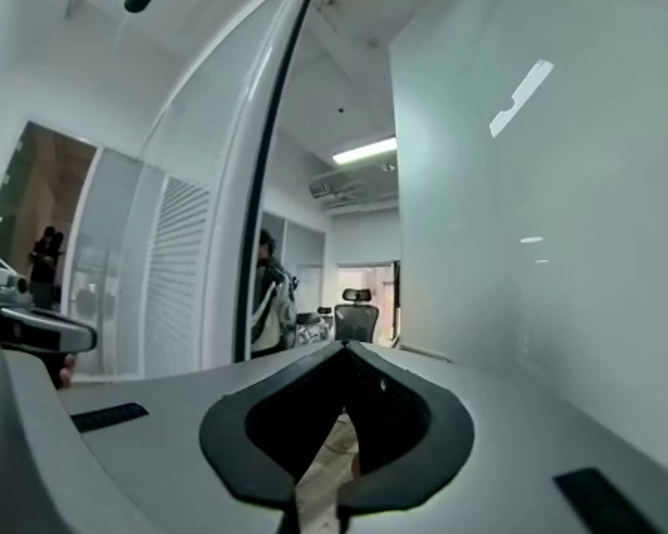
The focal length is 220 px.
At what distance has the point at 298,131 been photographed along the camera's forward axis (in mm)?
2902

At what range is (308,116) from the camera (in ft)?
8.570

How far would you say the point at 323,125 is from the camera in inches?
109.37

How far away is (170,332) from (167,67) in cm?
307.2

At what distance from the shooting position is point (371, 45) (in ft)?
4.861

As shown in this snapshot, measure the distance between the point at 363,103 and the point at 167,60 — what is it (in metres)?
2.488

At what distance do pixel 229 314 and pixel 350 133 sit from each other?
10.719ft

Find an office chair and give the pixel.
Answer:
(354, 310)

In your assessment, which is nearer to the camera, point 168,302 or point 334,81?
point 168,302

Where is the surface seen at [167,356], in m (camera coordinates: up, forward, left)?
(-0.232, 0.477, 0.407)

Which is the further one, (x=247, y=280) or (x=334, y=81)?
(x=334, y=81)

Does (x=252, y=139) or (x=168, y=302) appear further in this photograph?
(x=168, y=302)

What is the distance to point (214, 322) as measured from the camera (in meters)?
0.334

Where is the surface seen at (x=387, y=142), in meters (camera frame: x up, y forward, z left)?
(1.405, 2.252, -0.612)

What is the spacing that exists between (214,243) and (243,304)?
0.111 m

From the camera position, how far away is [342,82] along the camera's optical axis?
80.37 inches

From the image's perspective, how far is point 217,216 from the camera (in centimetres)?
34.9

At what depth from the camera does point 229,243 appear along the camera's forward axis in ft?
1.135
